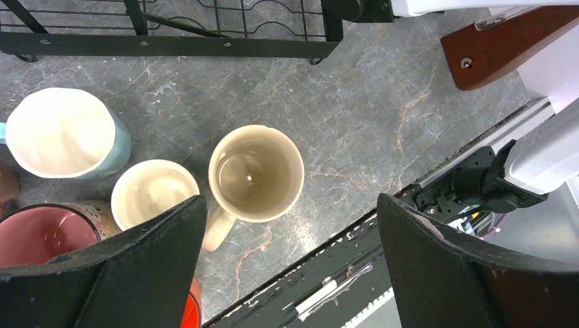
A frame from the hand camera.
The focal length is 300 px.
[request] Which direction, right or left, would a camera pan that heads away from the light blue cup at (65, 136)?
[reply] right
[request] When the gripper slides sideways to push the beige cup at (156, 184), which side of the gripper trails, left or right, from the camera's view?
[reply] right
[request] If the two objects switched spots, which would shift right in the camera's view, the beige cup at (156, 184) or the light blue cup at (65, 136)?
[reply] the light blue cup
